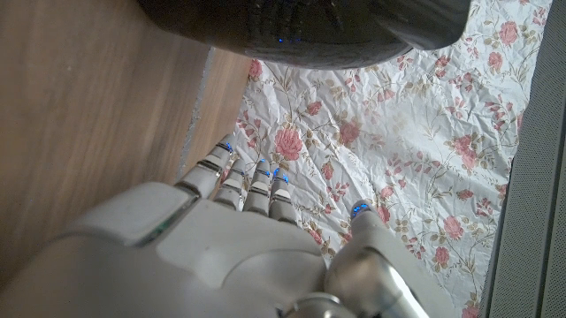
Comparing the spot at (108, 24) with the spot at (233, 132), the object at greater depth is the spot at (233, 132).
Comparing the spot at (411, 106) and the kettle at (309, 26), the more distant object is the spot at (411, 106).
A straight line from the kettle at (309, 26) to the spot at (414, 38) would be 0.06 m long.
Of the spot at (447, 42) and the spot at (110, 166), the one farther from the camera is the spot at (110, 166).
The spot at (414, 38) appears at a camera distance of 0.12 m.
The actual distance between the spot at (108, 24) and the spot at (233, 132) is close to 0.40 m.
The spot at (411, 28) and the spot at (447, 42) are 0.02 m apart.
